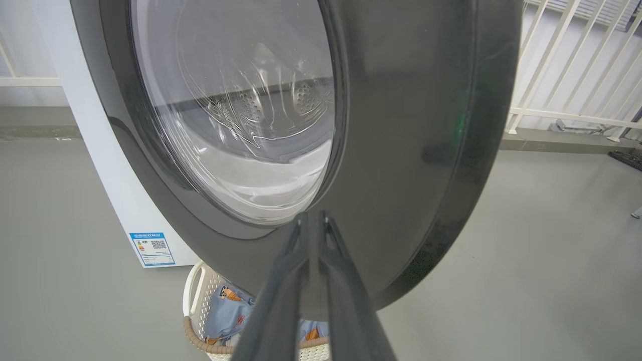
What is the depth value of the clothes at pixel (x=226, y=313)?
=> about 41.4 centimeters
Of the point at (x=47, y=113) and the point at (x=589, y=88), which is a longer way from the camera?
=> the point at (x=589, y=88)
So how far is the point at (x=47, y=113) from the clothes at pixel (x=226, y=313)?
=> about 145.5 centimeters
